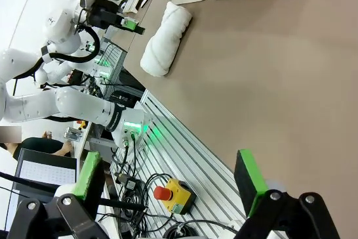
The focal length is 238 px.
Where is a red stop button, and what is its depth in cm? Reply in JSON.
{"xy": [163, 194], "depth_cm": 60.2}
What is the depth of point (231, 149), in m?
0.38
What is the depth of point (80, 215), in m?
0.08
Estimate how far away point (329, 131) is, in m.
0.25
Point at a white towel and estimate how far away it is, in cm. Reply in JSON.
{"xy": [165, 39], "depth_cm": 64.0}
